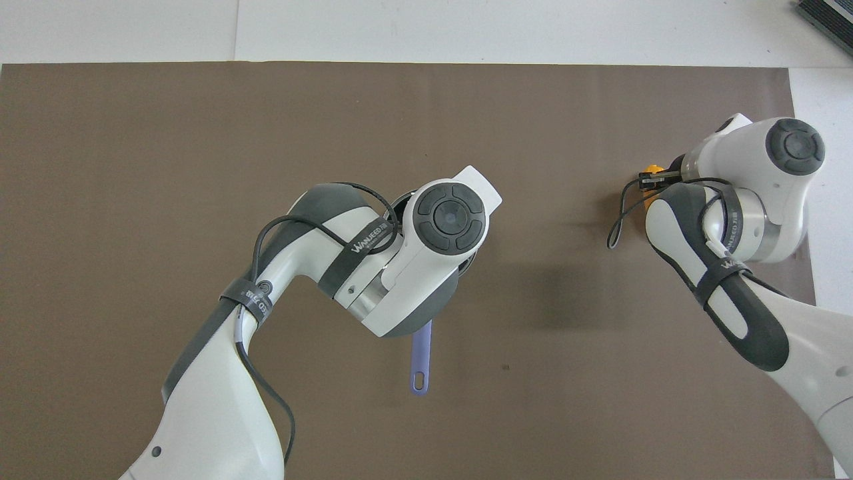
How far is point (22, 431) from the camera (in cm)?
81.6
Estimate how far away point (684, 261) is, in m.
0.55
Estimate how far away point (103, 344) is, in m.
0.84
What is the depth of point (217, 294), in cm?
85.4
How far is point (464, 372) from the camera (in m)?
0.85
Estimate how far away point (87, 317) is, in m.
0.85
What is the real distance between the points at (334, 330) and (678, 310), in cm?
65.1
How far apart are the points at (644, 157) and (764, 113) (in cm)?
26.9
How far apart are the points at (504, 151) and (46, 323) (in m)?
0.92
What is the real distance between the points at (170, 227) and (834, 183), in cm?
129.9
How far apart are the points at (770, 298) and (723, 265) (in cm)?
5.6
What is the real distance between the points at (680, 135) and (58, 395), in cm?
127.8
